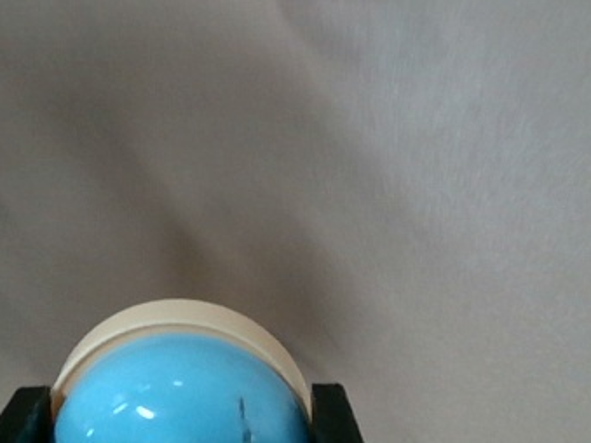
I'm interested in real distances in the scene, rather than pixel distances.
### how far between point (297, 34) and point (199, 339)
85 mm

### How distant is point (121, 39) from point (108, 203)?
46 mm

### Kindly provide the distance between point (499, 278) and point (307, 293).
53 mm

### Determine whether point (292, 367) or point (108, 203) is closer to the camera.
point (292, 367)

### I'd like to know which is nearer the camera: point (199, 339) or point (499, 278).
point (199, 339)

### I need to know: is point (307, 293) over 100 mm from the camera?
yes

### Point (121, 39) is how far from the camera?
175 mm

